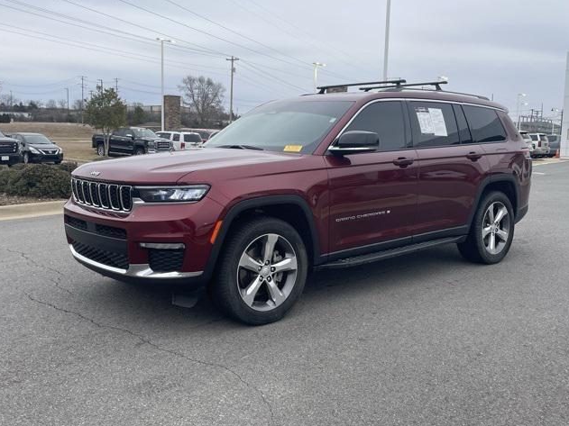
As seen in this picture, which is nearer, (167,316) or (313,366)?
(313,366)

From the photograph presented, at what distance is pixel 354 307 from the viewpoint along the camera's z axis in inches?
200

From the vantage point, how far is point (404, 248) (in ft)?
18.6

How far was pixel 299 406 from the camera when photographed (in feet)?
10.8

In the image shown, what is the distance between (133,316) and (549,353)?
3.17 m

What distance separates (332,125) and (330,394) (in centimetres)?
253

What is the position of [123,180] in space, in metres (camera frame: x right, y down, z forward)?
(-1.16, -0.23, 4.20)

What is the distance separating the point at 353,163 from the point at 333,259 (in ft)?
2.81

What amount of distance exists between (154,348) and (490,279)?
3.69 meters

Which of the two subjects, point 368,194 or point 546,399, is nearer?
point 546,399

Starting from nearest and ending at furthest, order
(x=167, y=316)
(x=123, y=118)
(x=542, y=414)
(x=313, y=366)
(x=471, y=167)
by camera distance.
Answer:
(x=542, y=414), (x=313, y=366), (x=167, y=316), (x=471, y=167), (x=123, y=118)

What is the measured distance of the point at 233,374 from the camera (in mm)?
3673

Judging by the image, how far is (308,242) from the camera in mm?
4906

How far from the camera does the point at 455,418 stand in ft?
10.5

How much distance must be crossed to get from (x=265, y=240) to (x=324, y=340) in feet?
2.90

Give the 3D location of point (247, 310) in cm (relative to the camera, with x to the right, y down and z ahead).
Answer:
(-28, 74, 443)

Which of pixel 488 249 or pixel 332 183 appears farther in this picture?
pixel 488 249

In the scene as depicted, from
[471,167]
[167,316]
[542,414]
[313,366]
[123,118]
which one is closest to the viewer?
[542,414]

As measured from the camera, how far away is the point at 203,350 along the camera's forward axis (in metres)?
4.05

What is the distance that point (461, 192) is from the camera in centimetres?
616

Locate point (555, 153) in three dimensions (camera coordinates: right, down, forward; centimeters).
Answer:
(2111, -464, 4543)

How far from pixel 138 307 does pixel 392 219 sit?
7.95ft

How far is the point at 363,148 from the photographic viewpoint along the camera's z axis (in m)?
4.91
